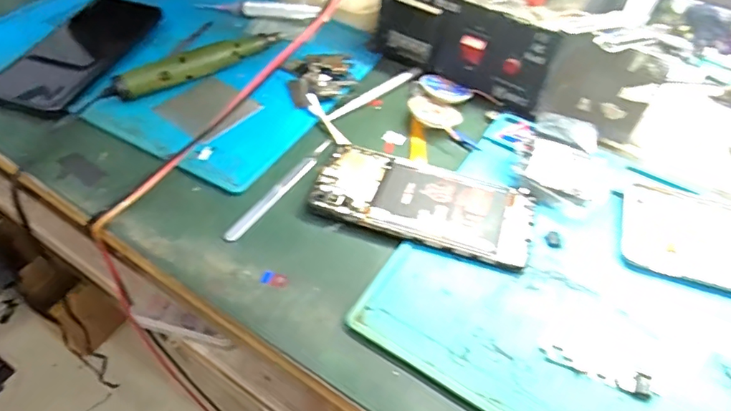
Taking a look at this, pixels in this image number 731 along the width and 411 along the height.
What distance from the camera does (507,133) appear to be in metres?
0.422

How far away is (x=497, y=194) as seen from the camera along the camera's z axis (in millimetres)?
367

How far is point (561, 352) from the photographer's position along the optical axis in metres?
0.294

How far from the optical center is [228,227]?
35.0cm

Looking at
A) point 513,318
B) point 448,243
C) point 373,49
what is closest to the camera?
point 513,318

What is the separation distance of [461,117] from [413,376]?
0.758 ft

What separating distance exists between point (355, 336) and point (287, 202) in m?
0.117

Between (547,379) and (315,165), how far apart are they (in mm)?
219

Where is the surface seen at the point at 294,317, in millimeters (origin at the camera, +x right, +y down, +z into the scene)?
(-43, 69, 307)

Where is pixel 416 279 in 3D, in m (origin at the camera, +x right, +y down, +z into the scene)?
(0.033, 0.048, 0.327)

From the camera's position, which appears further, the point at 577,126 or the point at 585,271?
the point at 577,126

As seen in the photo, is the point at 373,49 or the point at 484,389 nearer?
the point at 484,389

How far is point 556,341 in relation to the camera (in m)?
0.299

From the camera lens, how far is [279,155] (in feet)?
1.303

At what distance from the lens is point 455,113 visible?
1.412 ft

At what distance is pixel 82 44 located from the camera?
49.8 cm

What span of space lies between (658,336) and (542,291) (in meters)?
0.071

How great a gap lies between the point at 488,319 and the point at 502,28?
23.1 centimetres

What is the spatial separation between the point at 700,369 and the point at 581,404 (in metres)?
0.079

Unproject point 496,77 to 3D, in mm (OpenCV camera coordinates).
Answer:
(112, -110, 430)

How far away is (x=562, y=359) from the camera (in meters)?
0.292

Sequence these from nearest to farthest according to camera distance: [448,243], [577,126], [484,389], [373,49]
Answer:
1. [484,389]
2. [448,243]
3. [577,126]
4. [373,49]

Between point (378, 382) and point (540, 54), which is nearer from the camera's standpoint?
point (378, 382)
